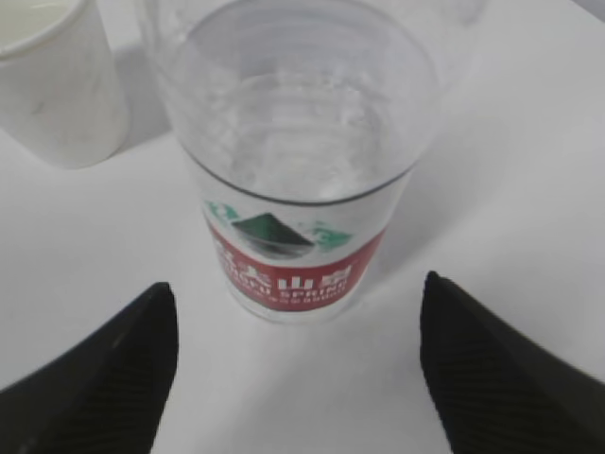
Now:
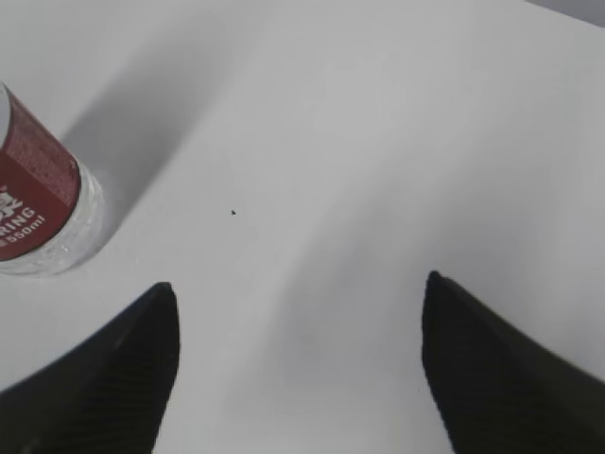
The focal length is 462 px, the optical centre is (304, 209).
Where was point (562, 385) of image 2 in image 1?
on the gripper
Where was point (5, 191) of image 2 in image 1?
[351, 265]
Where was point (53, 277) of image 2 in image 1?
[280, 327]
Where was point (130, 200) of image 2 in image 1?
[378, 272]
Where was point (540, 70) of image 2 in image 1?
out of view
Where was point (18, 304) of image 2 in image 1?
[237, 342]
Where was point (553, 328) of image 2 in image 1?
out of view
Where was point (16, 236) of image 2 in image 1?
[311, 301]
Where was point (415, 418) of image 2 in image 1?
out of view
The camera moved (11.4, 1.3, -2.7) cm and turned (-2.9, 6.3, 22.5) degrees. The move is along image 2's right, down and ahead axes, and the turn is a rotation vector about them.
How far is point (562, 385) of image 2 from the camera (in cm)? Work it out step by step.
In image 1: it moves with the camera, so can't triangulate
Depth ≈ 7.2 cm
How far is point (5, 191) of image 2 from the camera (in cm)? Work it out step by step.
In image 1: (351, 265)
Lens distortion: small
Without the rotation = (351, 265) rotated by (2.9, -6.3, -22.5) degrees = (314, 229)
Disparity in x = 314 − 5 = 309 px
Pixels from centre = 314 − 304 = 10 px
Depth = (focal length × move right − pixels from centre × move ahead) / disparity = (462 × 11.4 − 10 × (-2.7)) / 309 = (5266.8 − (-27)) / 309 = 5293.8 / 309 = 17.1 cm
